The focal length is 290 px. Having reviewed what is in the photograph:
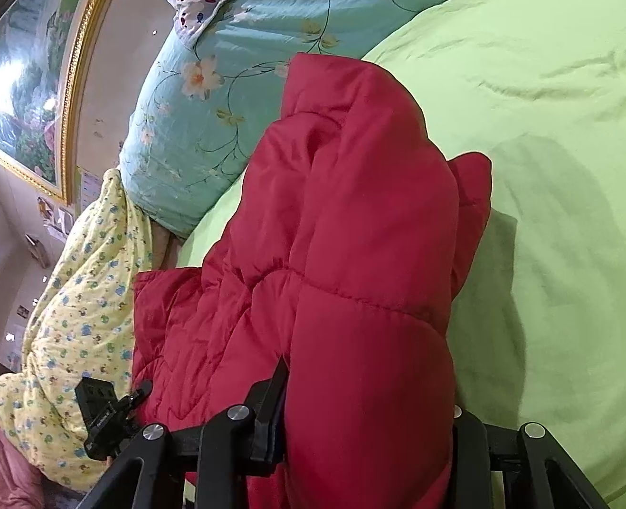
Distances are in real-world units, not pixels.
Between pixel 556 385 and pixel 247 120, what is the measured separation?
655 mm

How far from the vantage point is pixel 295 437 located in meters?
0.072

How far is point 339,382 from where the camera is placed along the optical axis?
7.2 cm

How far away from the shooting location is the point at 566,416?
83 mm

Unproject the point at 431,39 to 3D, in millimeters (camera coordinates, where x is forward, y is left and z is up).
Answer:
(314, -159, 319)

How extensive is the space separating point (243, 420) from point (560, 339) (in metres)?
0.150

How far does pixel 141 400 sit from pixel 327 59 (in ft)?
1.381

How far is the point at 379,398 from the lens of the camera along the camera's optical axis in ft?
0.221

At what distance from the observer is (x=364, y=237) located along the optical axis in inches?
3.44

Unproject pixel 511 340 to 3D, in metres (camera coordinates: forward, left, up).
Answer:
(0.129, -0.108, -0.046)

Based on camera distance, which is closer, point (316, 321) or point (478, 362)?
point (316, 321)

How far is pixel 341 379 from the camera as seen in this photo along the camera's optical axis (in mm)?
72

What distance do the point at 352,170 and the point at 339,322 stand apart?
5.1cm

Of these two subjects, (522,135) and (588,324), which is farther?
(522,135)

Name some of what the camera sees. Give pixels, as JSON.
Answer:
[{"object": "yellow patterned blanket", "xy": [78, 296]}]

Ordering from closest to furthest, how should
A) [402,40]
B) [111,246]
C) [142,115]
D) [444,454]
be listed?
[444,454], [402,40], [142,115], [111,246]

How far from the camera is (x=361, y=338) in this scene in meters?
0.075

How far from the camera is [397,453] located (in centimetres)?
6.1
